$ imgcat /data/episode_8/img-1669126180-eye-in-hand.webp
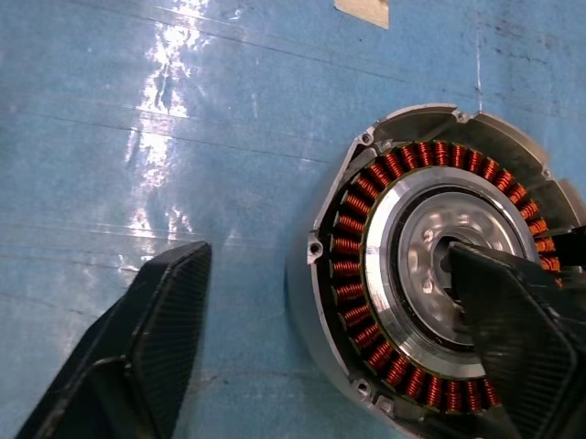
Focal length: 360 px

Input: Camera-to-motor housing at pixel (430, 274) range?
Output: 99 millimeters
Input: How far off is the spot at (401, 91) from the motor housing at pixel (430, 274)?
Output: 79 millimeters
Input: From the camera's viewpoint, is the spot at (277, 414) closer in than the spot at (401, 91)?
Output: yep
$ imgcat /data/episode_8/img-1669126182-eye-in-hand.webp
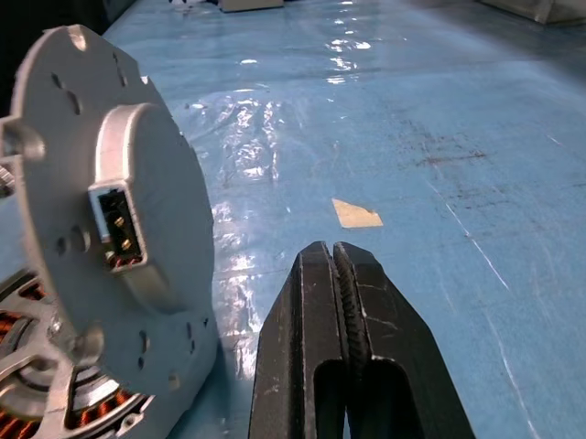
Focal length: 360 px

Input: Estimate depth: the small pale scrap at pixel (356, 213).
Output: 221 millimeters
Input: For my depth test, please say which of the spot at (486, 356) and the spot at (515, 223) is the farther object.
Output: the spot at (515, 223)
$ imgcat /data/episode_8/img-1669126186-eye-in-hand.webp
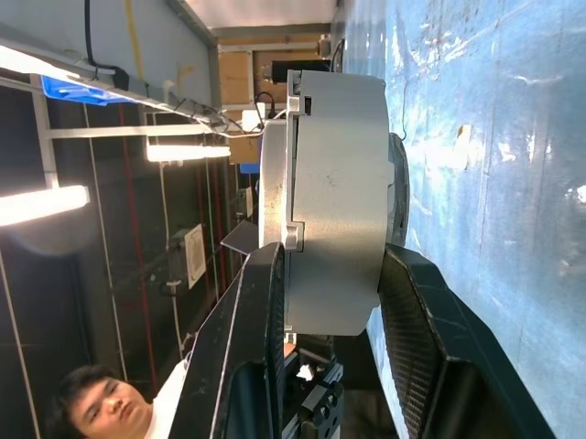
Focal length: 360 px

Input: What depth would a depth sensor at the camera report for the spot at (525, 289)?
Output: 144 millimeters
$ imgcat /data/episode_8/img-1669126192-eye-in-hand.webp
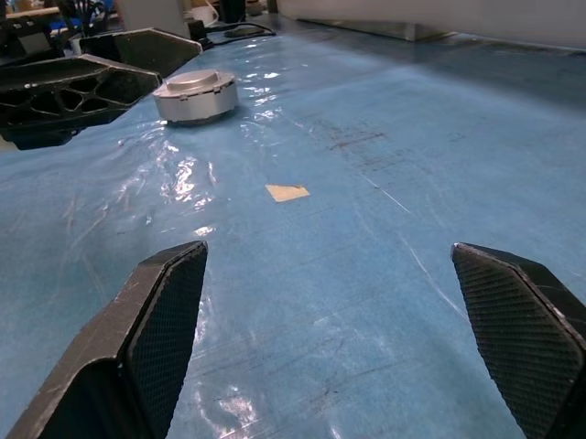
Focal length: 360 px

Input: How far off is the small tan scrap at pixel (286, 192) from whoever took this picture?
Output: 255 millimeters
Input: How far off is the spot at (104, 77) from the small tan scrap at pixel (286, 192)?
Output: 142 millimeters
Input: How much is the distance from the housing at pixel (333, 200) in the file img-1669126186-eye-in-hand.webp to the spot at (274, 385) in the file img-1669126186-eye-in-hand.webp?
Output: 45 millimeters
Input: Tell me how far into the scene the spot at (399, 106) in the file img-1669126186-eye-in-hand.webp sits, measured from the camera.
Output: 333 millimeters
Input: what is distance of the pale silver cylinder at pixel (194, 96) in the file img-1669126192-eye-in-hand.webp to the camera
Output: 361 millimeters
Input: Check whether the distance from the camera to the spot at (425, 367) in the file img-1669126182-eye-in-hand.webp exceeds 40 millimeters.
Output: yep
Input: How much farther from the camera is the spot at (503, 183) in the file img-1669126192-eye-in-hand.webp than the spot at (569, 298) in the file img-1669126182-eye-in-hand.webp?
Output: 63 millimeters
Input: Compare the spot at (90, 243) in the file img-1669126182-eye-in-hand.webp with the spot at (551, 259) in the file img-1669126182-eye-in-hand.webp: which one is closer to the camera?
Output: the spot at (90, 243) in the file img-1669126182-eye-in-hand.webp
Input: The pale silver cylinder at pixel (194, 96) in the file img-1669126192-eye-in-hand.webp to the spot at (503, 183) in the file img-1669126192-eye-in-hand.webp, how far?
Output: 285 millimeters
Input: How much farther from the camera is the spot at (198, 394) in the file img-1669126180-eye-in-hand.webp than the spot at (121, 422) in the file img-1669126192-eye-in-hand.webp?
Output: 41 millimeters
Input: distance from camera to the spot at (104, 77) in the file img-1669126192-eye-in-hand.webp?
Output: 135 millimeters
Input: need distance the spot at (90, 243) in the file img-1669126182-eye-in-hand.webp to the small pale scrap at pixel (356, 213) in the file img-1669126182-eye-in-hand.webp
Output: 169 millimeters
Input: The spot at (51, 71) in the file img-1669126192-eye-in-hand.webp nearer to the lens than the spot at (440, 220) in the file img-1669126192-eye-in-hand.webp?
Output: yep
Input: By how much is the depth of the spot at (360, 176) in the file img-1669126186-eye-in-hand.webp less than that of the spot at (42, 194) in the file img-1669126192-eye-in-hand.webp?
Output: 218 millimeters
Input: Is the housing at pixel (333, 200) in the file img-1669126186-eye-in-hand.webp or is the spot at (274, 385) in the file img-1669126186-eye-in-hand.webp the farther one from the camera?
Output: the housing at pixel (333, 200) in the file img-1669126186-eye-in-hand.webp
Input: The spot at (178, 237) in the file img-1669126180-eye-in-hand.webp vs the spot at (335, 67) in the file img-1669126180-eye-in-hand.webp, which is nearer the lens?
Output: the spot at (178, 237) in the file img-1669126180-eye-in-hand.webp
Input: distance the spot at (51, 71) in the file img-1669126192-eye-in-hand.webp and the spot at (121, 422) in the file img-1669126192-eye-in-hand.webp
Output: 131 millimeters
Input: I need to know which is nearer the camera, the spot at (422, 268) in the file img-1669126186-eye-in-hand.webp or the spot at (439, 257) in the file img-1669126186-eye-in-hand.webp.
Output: the spot at (422, 268) in the file img-1669126186-eye-in-hand.webp
